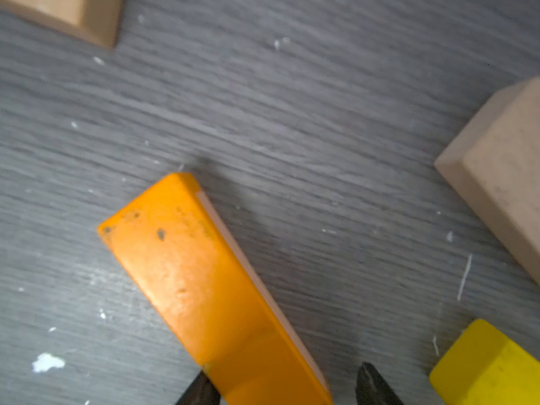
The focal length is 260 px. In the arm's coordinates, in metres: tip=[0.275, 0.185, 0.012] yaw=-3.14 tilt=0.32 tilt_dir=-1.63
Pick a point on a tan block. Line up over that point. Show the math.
Tan block: at (523, 167)
Spot straight below the gripper: (297, 374)
Gap right in the image ≈ 0.063 m
Gap up in the image ≈ 0.069 m
Image right, in the arm's axes = (cos(yaw), sin(yaw)) = (cos(-3.14), sin(-3.14)) = (-1.000, -0.002)
Image up, in the arm's axes = (-sin(yaw), cos(yaw)) = (0.002, -1.000)
Move = gap right × image right + gap up × image up = 0.063 × (-1.000, -0.002) + 0.069 × (0.002, -1.000) = (-0.063, -0.069) m
Goal = tip + move = (0.275, 0.185) + (-0.063, -0.069) = (0.212, 0.116) m
Distance to move = √((-0.063)² + (-0.069)²) = 0.093 m
Lined up before the move (within 0.02 m)? 0.093 ≥ 0.02, so no
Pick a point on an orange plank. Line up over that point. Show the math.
Orange plank: at (169, 239)
Spot straight below the gripper: (297, 374)
Gap right in the image ≈ -0.036 m
Gap up in the image ≈ 0.049 m
Image right, in the arm's axes = (cos(yaw), sin(yaw)) = (cos(-3.14), sin(-3.14)) = (-1.000, -0.002)
Image up, in the arm's axes = (-sin(yaw), cos(yaw)) = (0.002, -1.000)
Move = gap right × image right + gap up × image up = -0.036 × (-1.000, -0.002) + 0.049 × (0.002, -1.000) = (0.036, -0.049) m
Goal = tip + move = (0.275, 0.185) + (0.036, -0.049) = (0.311, 0.136) m
Distance to move = √(0.036² + (-0.049)²) = 0.061 m
Lined up before the move (within 0.02 m)? 0.061 ≥ 0.02, so no
